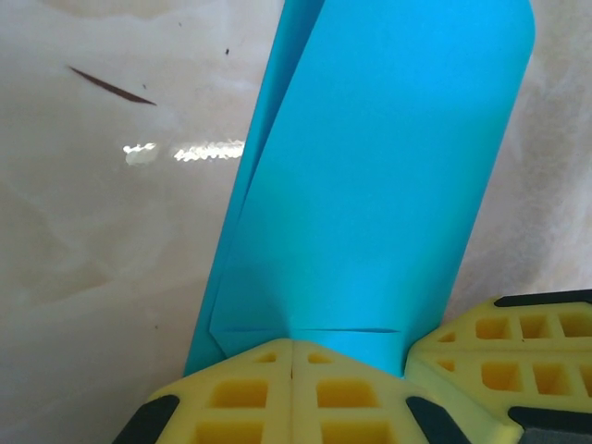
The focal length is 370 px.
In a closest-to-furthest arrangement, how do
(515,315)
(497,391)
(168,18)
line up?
(168,18) < (497,391) < (515,315)

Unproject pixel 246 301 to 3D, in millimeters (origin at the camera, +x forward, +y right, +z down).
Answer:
(83, -10, 17)

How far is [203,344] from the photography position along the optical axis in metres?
0.079

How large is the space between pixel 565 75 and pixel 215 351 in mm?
170

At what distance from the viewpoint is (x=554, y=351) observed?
0.094 metres

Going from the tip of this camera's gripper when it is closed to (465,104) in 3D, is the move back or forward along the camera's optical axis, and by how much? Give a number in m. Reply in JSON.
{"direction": "forward", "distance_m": 0.018}

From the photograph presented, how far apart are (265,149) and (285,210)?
0.015 m

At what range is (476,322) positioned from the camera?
116mm

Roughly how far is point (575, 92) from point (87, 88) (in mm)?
188

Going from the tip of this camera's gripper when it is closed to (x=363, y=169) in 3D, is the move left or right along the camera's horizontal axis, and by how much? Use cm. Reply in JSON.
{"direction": "right", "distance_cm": 1.8}

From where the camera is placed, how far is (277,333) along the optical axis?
0.297 ft

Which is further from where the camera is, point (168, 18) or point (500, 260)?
point (500, 260)

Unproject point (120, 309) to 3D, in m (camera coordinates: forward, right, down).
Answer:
(0.067, -0.031, 0.016)

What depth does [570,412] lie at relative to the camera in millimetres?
79

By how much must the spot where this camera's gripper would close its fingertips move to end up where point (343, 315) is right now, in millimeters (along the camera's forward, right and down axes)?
(9, 14, -9)

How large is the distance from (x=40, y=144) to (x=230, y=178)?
0.106ft

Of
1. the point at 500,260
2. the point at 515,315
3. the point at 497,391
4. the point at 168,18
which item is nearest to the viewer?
the point at 168,18

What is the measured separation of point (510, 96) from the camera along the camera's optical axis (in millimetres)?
126

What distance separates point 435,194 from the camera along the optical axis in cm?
11.4

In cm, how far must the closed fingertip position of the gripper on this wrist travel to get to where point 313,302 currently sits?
1.5

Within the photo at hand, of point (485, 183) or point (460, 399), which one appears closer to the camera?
point (460, 399)

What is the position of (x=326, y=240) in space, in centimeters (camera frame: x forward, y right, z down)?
(9.2, 0.9, 0.4)

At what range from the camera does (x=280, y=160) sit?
0.079m

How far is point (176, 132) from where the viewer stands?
2.57 inches
